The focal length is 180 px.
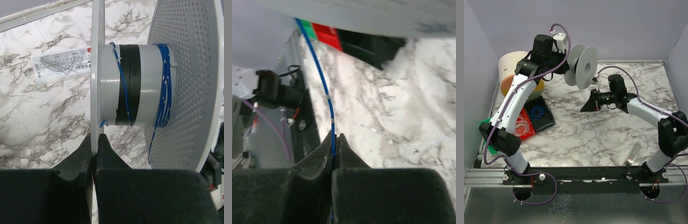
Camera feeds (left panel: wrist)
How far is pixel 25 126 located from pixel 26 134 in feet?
0.068

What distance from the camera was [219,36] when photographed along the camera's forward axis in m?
0.103

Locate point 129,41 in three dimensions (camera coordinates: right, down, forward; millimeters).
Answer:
(52, -209, 546)

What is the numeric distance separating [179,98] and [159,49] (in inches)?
1.86

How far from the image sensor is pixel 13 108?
435mm

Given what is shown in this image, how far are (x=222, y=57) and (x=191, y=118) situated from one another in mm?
45

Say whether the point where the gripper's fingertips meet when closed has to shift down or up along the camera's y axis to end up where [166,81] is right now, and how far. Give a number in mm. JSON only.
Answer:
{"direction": "up", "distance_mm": 45}

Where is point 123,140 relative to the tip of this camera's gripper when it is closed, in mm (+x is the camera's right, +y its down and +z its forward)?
(43, 56, 340)

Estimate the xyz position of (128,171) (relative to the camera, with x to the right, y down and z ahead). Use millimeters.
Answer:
(3, 11, 33)

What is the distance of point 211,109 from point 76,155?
0.263 feet

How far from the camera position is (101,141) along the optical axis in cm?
12.1

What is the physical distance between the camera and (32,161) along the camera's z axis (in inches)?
16.74

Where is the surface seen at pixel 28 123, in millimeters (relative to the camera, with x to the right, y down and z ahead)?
(-203, 27, 438)

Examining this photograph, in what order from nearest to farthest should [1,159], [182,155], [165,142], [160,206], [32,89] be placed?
[160,206] → [182,155] → [165,142] → [1,159] → [32,89]

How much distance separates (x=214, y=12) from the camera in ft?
0.347

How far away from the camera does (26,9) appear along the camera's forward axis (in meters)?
0.490

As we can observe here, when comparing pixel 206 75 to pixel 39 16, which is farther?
pixel 39 16

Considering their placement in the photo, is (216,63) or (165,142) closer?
(216,63)

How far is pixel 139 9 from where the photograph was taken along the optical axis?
57.4 centimetres

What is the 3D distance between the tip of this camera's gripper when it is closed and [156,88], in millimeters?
62

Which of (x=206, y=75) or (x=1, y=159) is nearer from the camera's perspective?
(x=206, y=75)

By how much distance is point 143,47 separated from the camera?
16.0 centimetres

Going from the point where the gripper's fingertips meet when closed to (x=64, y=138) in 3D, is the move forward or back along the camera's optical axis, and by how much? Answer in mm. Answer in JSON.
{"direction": "forward", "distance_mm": 304}

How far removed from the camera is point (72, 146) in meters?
0.454

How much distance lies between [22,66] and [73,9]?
0.225 meters

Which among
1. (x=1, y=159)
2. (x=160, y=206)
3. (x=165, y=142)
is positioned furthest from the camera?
(x=1, y=159)

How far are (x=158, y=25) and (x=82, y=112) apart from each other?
0.323m
